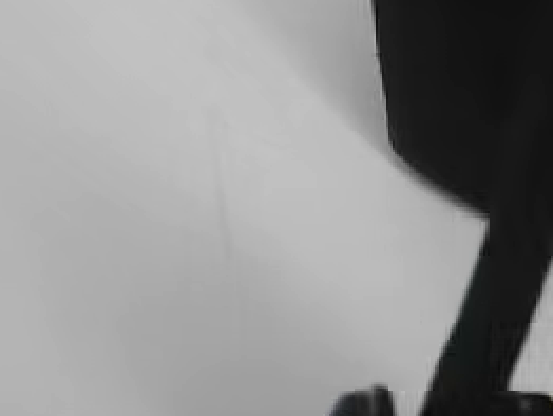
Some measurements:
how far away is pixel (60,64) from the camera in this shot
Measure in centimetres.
37.0 cm or so.

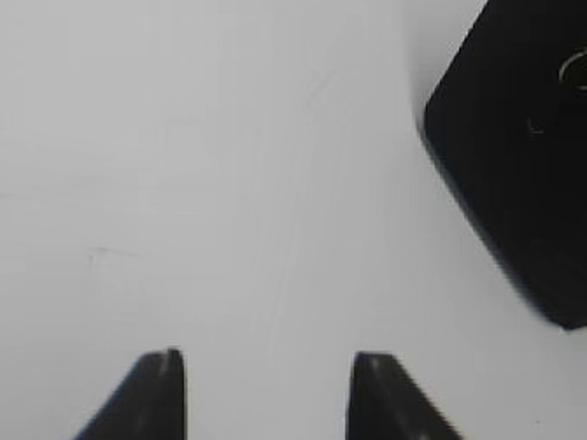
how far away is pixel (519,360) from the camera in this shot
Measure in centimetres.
38.5 cm or so.

